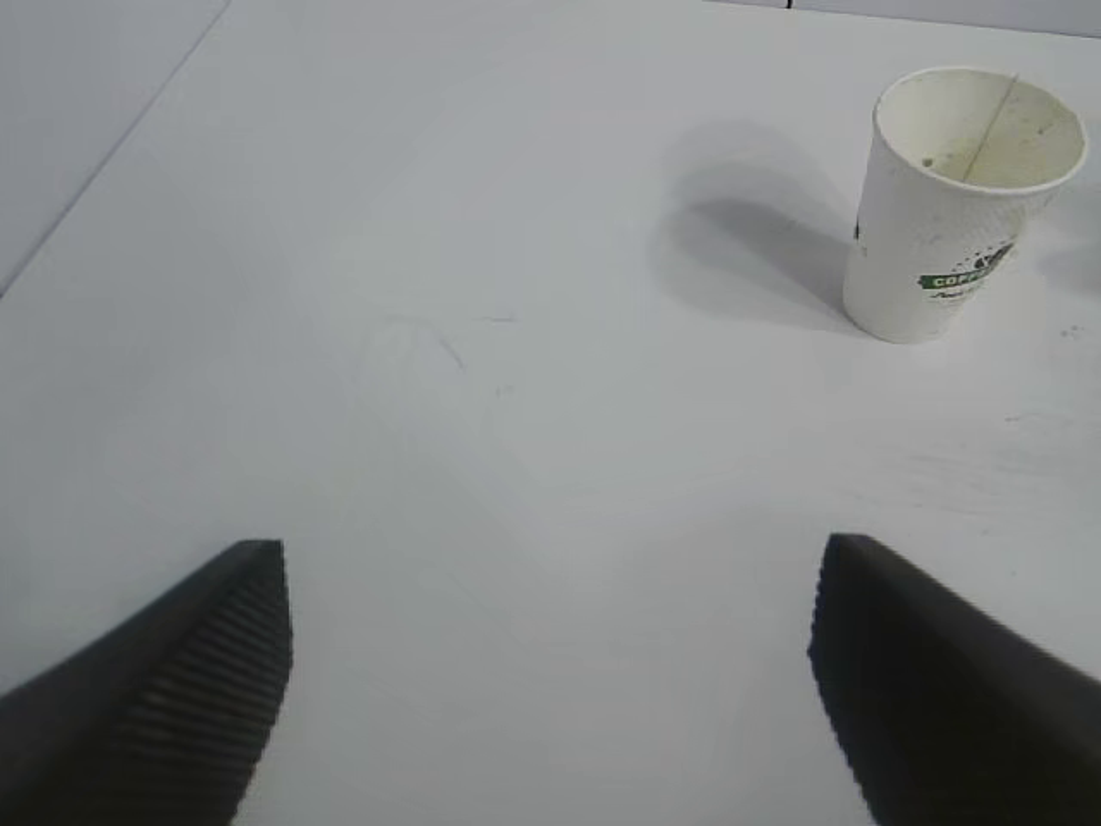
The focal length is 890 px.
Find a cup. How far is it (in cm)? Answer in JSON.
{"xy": [976, 147], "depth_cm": 44.3}
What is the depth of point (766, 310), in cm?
48.9
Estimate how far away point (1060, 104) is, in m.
0.40
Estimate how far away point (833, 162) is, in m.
0.56
